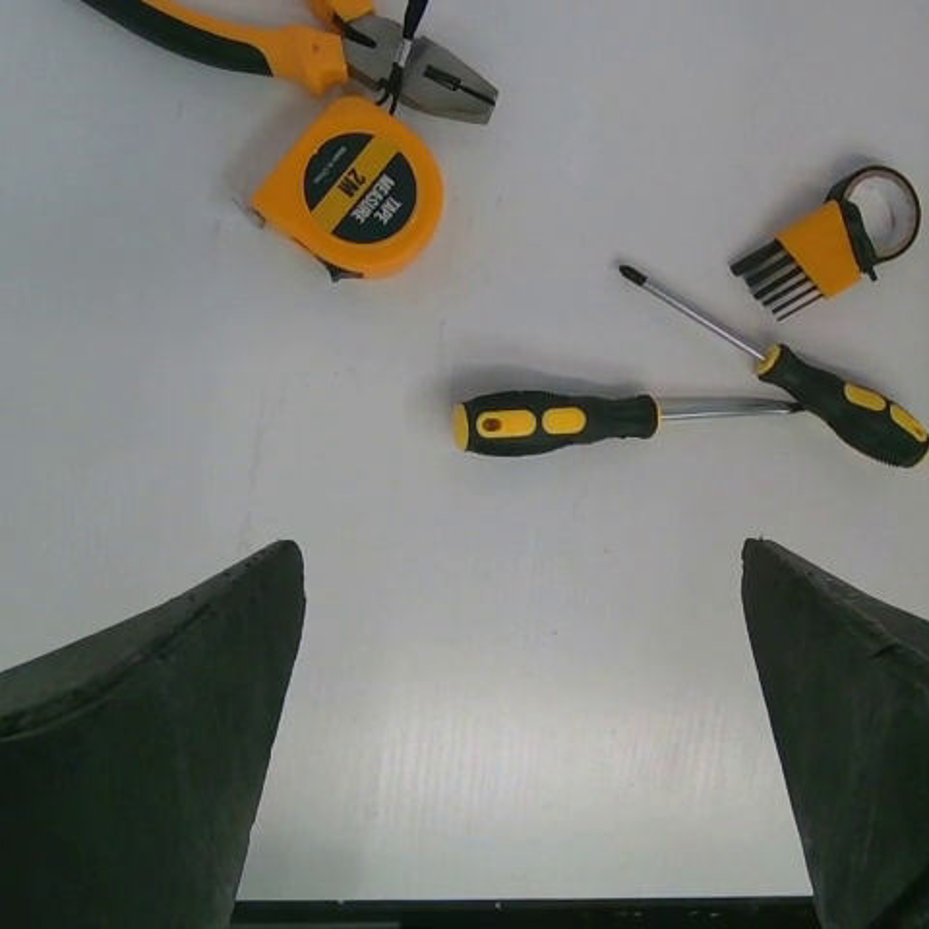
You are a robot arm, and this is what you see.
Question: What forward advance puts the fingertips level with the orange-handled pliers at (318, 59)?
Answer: 0.206 meters

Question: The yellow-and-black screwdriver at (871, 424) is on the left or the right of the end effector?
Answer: right

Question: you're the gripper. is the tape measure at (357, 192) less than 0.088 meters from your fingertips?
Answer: no

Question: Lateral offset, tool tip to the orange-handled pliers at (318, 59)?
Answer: 0.074 meters to the left

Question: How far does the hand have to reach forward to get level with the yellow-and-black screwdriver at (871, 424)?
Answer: 0.136 meters

